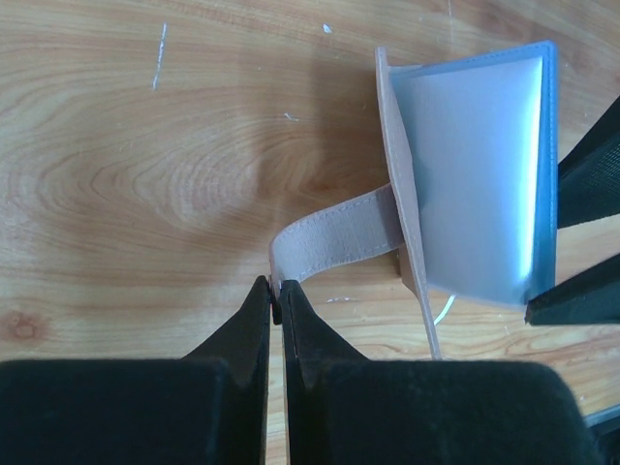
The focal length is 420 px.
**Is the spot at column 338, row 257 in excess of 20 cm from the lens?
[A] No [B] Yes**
A

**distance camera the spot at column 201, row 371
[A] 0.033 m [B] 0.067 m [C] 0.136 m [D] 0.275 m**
A

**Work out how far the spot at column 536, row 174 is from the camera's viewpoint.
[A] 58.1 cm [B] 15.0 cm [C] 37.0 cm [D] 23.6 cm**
B

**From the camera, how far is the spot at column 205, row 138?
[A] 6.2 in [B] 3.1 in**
A

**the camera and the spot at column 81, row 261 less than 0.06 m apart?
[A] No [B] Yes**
A

